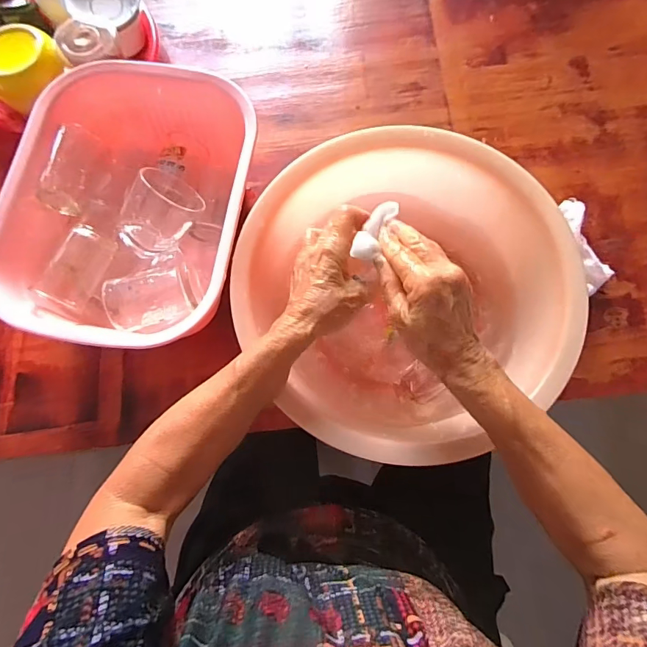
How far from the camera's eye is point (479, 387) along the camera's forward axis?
0.316 meters

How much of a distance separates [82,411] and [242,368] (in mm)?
264

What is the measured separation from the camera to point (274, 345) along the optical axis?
34.0 centimetres

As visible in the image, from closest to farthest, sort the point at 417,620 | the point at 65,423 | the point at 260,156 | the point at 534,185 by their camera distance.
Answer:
1. the point at 417,620
2. the point at 534,185
3. the point at 65,423
4. the point at 260,156

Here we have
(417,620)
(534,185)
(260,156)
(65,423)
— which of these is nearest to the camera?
(417,620)

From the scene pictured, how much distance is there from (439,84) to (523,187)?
0.810 feet

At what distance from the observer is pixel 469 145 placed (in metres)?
0.428

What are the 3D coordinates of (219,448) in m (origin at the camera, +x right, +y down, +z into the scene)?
(-0.083, 0.100, 0.338)

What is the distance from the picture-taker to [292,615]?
285 millimetres

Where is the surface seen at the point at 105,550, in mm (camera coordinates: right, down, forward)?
(-137, 142, 265)

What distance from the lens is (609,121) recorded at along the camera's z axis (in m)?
0.560

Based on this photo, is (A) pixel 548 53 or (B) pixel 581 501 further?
(A) pixel 548 53

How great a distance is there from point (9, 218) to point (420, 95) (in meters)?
0.513

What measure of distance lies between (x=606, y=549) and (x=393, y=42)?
633 mm

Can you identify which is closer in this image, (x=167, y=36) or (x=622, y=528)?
(x=622, y=528)

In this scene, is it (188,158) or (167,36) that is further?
(167,36)

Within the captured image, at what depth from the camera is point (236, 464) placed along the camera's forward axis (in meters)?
0.584

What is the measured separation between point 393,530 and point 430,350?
0.269 metres

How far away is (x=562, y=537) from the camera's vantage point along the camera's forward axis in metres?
0.308

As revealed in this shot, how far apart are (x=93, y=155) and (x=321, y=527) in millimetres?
472

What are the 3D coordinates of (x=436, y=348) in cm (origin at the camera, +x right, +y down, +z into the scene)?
(8.5, 1.9, 31.9)

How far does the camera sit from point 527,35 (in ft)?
1.950

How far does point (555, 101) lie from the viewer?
568 millimetres
